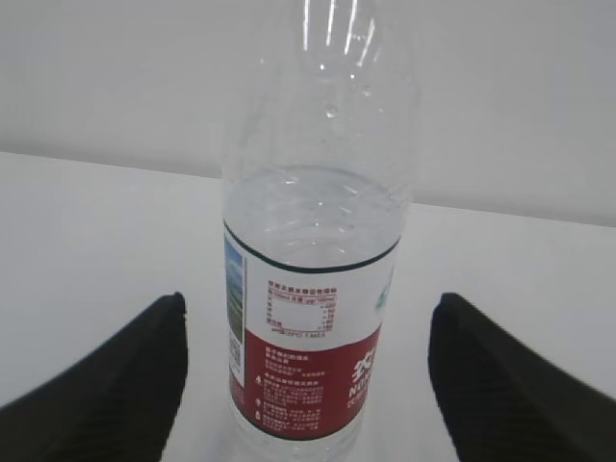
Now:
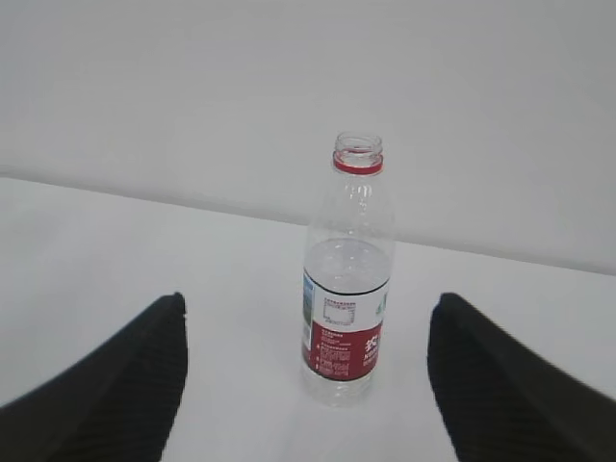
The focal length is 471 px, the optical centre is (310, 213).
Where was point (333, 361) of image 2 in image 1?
[289, 406]
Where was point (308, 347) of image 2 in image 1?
[240, 381]
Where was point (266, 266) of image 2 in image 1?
[178, 242]
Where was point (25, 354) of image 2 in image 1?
out of view
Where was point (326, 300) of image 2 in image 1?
[273, 287]
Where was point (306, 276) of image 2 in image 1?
[229, 238]
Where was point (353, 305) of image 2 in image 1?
[331, 294]
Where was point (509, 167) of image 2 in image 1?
[529, 88]
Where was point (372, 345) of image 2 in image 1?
[365, 367]
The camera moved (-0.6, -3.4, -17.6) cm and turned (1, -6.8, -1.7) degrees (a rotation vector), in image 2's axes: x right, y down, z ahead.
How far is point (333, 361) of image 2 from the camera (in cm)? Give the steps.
In image 1: (289, 406)
Lens distortion: small
With the camera's turn undone = (289, 406) rotated by (-1, 6.8, 1.7) degrees = (339, 416)
Shift in y = 416 - 361 = 55 px
Pixels from centre = 416 - 213 = 203 px
Depth = (focal length * move down - pixels from centre * move ahead) / shift = (471 * (-3.4) - 203 * (-17.6)) / 55 = (-1601.4 - (-3572.8)) / 55 = 1971.4 / 55 = 35.8 cm
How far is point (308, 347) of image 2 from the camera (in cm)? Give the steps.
In image 1: (240, 381)
Lens distortion: small
With the camera's turn undone = (240, 381) rotated by (-1, 6.8, 1.7) degrees = (291, 387)
Shift in y = 387 - 347 = 40 px
Pixels from centre = 387 - 213 = 174 px
Depth = (focal length * move down - pixels from centre * move ahead) / shift = (471 * (-3.4) - 174 * (-17.6)) / 40 = (-1601.4 - (-3062.4)) / 40 = 1461 / 40 = 36.5 cm
